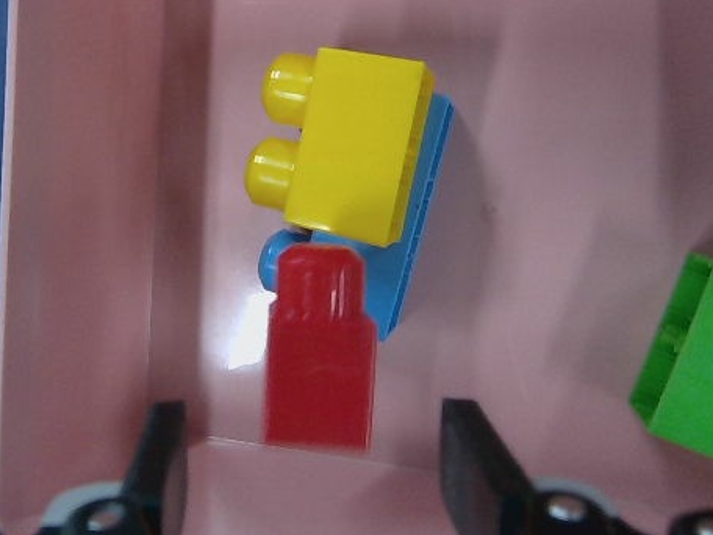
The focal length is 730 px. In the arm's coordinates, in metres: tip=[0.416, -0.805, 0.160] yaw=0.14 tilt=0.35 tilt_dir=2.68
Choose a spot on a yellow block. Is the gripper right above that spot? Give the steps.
Yellow block: pixel (340, 180)
Spot straight below the gripper: (351, 389)
Error right in the picture ≈ -0.007 m
Error up in the picture ≈ 0.063 m
Picture right, in the arm's axes = (cos(yaw), sin(yaw)) = (cos(0.14), sin(0.14)) = (0.990, 0.140)
Picture up, in the arm's axes = (-sin(yaw), cos(yaw)) = (-0.140, 0.990)
Move = error right · picture right + error up · picture up = -0.007 · (0.990, 0.140) + 0.063 · (-0.140, 0.990) = (-0.016, 0.061) m
Goal = tip + move = (0.416, -0.805) + (-0.016, 0.061) = (0.400, -0.744) m
Distance to move = √((-0.016)² + 0.061²) = 0.063 m
Lined up (within 0.02 m)? 0.063 ≥ 0.02, so no
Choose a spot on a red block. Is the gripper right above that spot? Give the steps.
Red block: pixel (322, 333)
Spot straight below the gripper: (351, 389)
Error right in the picture ≈ -0.008 m
Error up in the picture ≈ 0.015 m
Picture right, in the arm's axes = (cos(yaw), sin(yaw)) = (cos(0.14), sin(0.14)) = (0.990, 0.140)
Picture up, in the arm's axes = (-sin(yaw), cos(yaw)) = (-0.140, 0.990)
Move = error right · picture right + error up · picture up = -0.008 · (0.990, 0.140) + 0.015 · (-0.140, 0.990) = (-0.010, 0.014) m
Goal = tip + move = (0.416, -0.805) + (-0.010, 0.014) = (0.406, -0.791) m
Distance to move = √((-0.010)² + 0.014²) = 0.017 m
Lined up (within 0.02 m)? 0.017 < 0.02, so yes
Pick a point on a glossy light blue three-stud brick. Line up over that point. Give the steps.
Glossy light blue three-stud brick: pixel (388, 263)
Spot straight below the gripper: (351, 389)
Error right in the picture ≈ 0.004 m
Error up in the picture ≈ 0.033 m
Picture right, in the arm's axes = (cos(yaw), sin(yaw)) = (cos(0.14), sin(0.14)) = (0.990, 0.140)
Picture up, in the arm's axes = (-sin(yaw), cos(yaw)) = (-0.140, 0.990)
Move = error right · picture right + error up · picture up = 0.004 · (0.990, 0.140) + 0.033 · (-0.140, 0.990) = (-0.001, 0.033) m
Goal = tip + move = (0.416, -0.805) + (-0.001, 0.033) = (0.415, -0.772) m
Distance to move = √((-0.001)² + 0.033²) = 0.033 m
Lined up to begin with (within 0.02 m)? 0.033 ≥ 0.02, so no
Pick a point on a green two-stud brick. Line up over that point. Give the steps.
Green two-stud brick: pixel (695, 391)
Spot straight below the gripper: (351, 389)
Error right in the picture ≈ 0.104 m
Error up in the picture ≈ -0.012 m
Picture right, in the arm's axes = (cos(yaw), sin(yaw)) = (cos(0.14), sin(0.14)) = (0.990, 0.140)
Picture up, in the arm's axes = (-sin(yaw), cos(yaw)) = (-0.140, 0.990)
Move = error right · picture right + error up · picture up = 0.104 · (0.990, 0.140) + (-0.012) · (-0.140, 0.990) = (0.105, 0.003) m
Goal = tip + move = (0.416, -0.805) + (0.105, 0.003) = (0.521, -0.802) m
Distance to move = √(0.105² + 0.003²) = 0.105 m
Lined up to begin with (within 0.02 m)? 0.105 ≥ 0.02, so no
